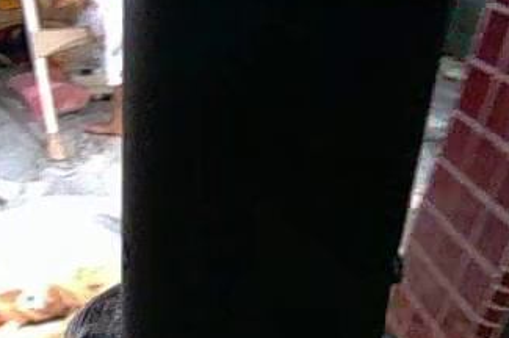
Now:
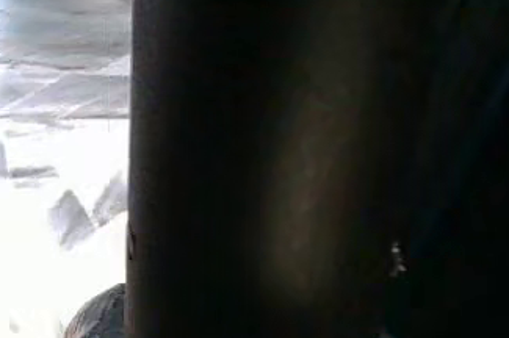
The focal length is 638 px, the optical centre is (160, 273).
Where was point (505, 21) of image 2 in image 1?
out of view
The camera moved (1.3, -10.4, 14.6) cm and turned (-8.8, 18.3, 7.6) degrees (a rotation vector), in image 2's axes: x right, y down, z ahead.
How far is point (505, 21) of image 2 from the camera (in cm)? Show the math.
Match in image 1: out of view, so can't triangulate
Depth ≈ 38.7 cm
